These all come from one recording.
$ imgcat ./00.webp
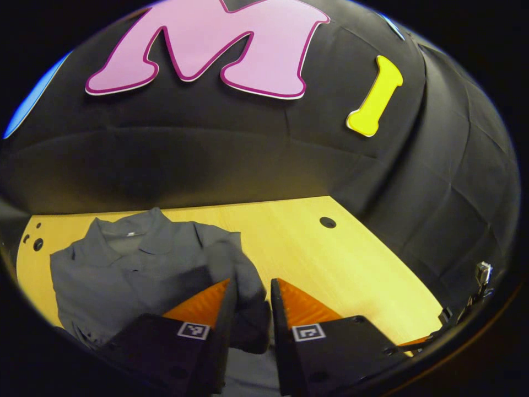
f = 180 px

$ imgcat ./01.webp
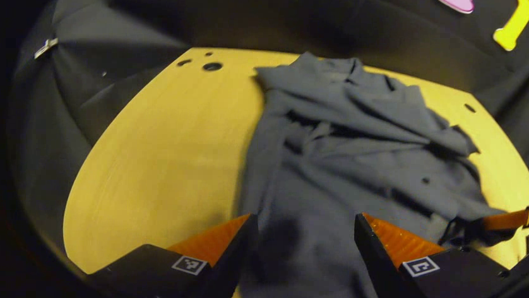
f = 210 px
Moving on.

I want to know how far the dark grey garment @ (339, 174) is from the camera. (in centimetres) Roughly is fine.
25 cm.
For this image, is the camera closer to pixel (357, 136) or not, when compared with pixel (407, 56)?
Yes.
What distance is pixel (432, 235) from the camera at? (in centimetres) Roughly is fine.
17 cm.
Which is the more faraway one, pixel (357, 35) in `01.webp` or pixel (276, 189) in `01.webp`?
Pixel (357, 35) in `01.webp`.
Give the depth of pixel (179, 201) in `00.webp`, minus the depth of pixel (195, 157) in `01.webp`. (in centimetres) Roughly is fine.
9 cm.
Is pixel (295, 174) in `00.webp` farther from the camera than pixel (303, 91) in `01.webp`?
Yes.
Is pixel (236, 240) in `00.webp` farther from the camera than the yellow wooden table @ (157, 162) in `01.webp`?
Yes.
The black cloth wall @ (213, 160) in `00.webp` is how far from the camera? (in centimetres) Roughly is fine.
32 cm.
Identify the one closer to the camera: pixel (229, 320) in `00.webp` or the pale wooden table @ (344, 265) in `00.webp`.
Pixel (229, 320) in `00.webp`.
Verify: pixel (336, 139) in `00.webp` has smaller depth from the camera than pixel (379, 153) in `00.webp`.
Yes.
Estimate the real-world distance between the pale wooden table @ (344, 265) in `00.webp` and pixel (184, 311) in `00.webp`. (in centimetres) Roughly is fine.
37 cm.
